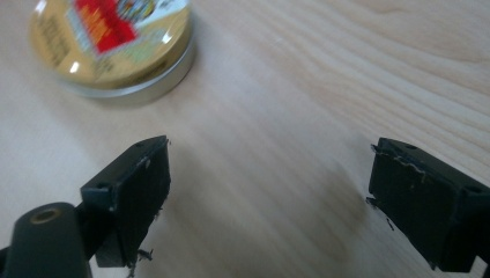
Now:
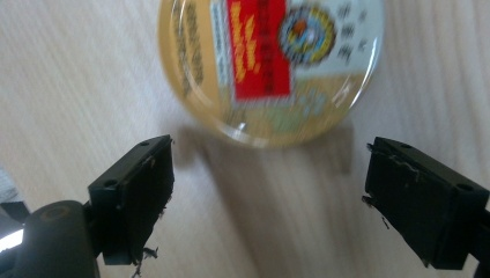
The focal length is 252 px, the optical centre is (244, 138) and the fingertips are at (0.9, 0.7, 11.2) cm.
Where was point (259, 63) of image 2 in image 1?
[108, 29]
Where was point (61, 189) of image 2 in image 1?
out of view
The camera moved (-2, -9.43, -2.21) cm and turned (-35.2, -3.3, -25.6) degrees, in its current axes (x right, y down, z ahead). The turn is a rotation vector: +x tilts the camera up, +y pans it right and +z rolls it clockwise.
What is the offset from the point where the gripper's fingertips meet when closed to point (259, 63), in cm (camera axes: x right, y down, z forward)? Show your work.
Match in image 1: (108, 29)
Lens distortion: small
Corrected for the turn = (108, 29) rotated by (35.2, 3.3, 25.6) degrees = (179, -378)
Parallax in y = -378 - 63 = -441 px
Pixels from centre = -378 - 138 = -516 px
Depth = (focal length * move down - pixels from centre * move ahead) / parallax = (252 * (-9.43) - (-516) * (-2.21)) / (-441) = (-2376.36 - 1140.36) / (-441) = -3516.72 / (-441) = 8.0 cm
Right of the camera = (x - centre x) * depth / focal length = (259 - 244) * 8.0 / 252 = 0.5 cm
Down from the camera = (y - centre y) * depth / focal length = (63 - 138) * 8.0 / 252 = -2.4 cm
Offset = (right, down, depth) - fingertips = (0.5, -2.4, 8.0) - (0.9, 0.7, 11.2) = (-0.4, -3.1, -3.2) cm
If I closed now, would that point be between the fingertips? no
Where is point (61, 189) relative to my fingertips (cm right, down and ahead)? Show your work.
Match in image 1: out of view, so can't triangulate
Depth ≈ 11.8 cm
Right of the camera = (x - centre x) * depth / focal length = (61 - 244) * 11.8 / 252 = -8.6 cm
Down from the camera = (y - centre y) * depth / focal length = (189 - 138) * 11.8 / 252 = 2.4 cm
Offset = (right, down, depth) - fingertips = (-8.6, 2.4, 11.8) - (0.9, 0.7, 11.2) = (-9.5, 1.7, 0.6) cm
If I closed now, would that point be between the fingertips? no
